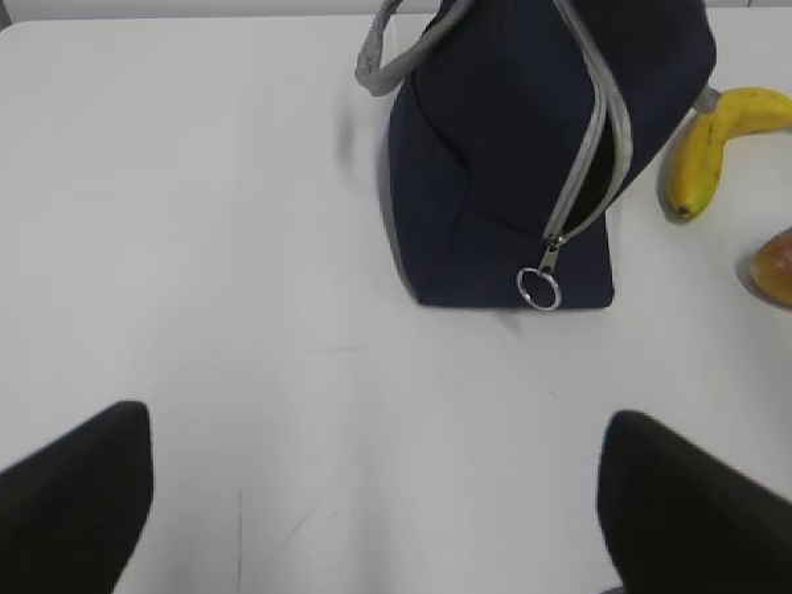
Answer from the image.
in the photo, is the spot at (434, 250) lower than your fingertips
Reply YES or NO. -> NO.
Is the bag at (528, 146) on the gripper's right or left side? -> Right.
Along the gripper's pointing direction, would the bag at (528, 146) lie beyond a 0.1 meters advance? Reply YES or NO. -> YES.
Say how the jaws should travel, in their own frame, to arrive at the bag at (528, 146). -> Right: 0.071 meters / up: 0.029 meters / forward: 0.208 meters.
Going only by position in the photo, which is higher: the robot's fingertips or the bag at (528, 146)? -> The bag at (528, 146).
